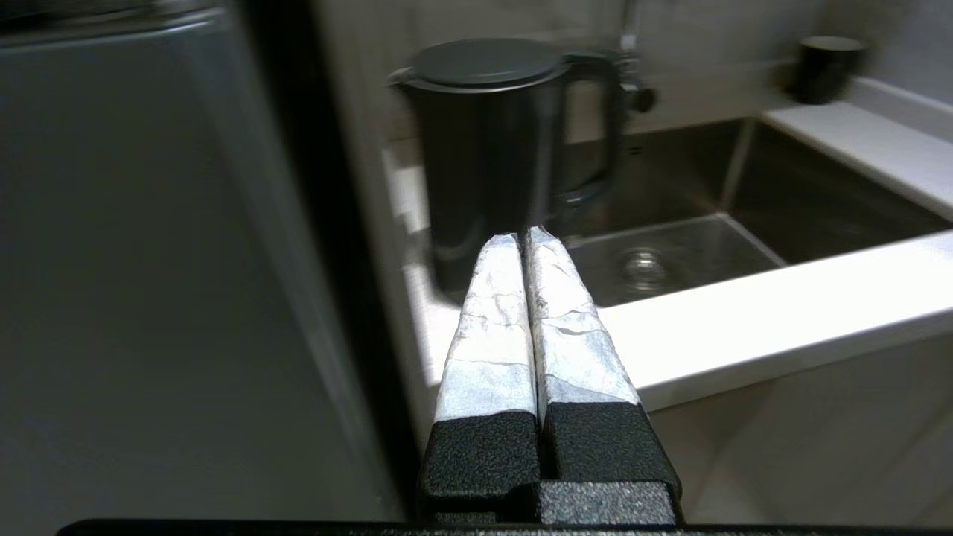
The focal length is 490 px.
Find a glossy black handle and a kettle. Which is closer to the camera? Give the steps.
Glossy black handle: at (590, 62), depth ~ 39.9 cm
Kettle: at (481, 86), depth ~ 35.1 cm
Depths: 35.1 < 39.9
Closer to the camera: kettle
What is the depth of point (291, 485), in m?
0.246
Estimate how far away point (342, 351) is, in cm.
23.2
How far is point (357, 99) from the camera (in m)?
0.226
